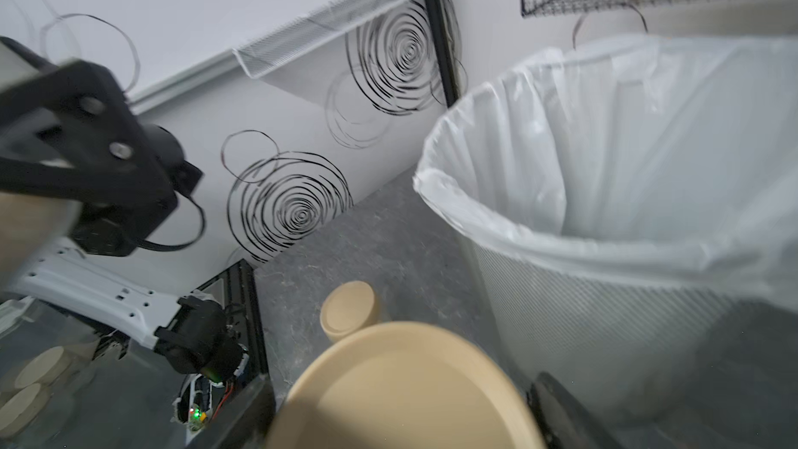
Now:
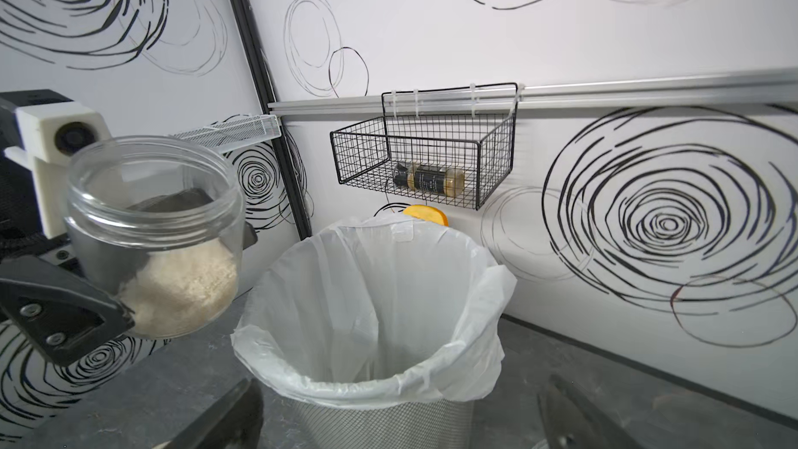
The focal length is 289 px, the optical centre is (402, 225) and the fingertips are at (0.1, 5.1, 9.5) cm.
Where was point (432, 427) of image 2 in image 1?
[694, 332]
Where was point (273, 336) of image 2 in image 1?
[459, 185]
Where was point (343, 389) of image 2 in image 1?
[590, 247]
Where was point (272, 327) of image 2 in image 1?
[455, 177]
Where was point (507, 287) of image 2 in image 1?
out of view
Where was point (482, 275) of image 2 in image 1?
out of view
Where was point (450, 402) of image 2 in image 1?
[753, 307]
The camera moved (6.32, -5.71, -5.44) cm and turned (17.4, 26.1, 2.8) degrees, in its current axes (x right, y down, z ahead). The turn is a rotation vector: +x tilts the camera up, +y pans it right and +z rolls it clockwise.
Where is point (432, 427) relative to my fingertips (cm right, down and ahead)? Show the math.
In image 1: (694, 332)
Lens distortion: small
With the camera's turn undone = (694, 332) rotated by (-17.4, -26.1, -2.8) degrees = (529, 388)
Parallax in x = 529 - 432 = 97 px
Pixels from centre = 529 - 402 = 127 px
Depth = (focal length * move right - pixels from centre * move ahead) / parallax = (289 * 6.32 - 127 * (-5.44)) / 97 = (1826.48 - (-690.88)) / 97 = 2517.36 / 97 = 26.0 cm
Right of the camera ~ 2.8 cm
Down from the camera ~ 17.0 cm
From the fingertips = (right, down, depth) - fingertips = (2.8, 17.0, 26.0) - (0.1, 5.1, 9.5) = (2.7, 11.9, 16.5) cm
Would the fingertips close on that exact spot? no
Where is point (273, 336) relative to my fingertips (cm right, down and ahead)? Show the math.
In image 1: (459, 185)
Lens distortion: small, but non-square pixels can throw off triangulation
Estimated depth ~ 30.0 cm
Right of the camera ~ -13.4 cm
Down from the camera ~ 10.7 cm
From the fingertips = (right, down, depth) - fingertips = (-13.4, 10.7, 30.0) - (0.1, 5.1, 9.5) = (-13.5, 5.6, 20.5) cm
Would the fingertips close on that exact spot? no
